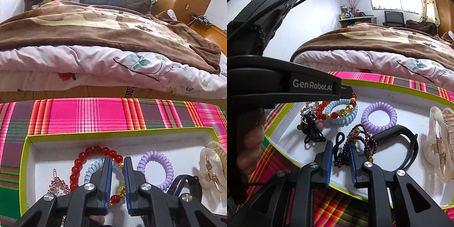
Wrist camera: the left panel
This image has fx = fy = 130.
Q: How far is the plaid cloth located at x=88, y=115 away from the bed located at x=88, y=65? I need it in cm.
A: roughly 27.7 cm
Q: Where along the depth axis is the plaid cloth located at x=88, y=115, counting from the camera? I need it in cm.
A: roughly 19.0 cm
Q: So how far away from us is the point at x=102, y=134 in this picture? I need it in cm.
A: roughly 14.2 cm
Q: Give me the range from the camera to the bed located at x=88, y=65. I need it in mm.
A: roughly 412 mm
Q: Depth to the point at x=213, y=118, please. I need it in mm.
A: roughly 259 mm
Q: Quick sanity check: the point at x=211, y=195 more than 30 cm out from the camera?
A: no
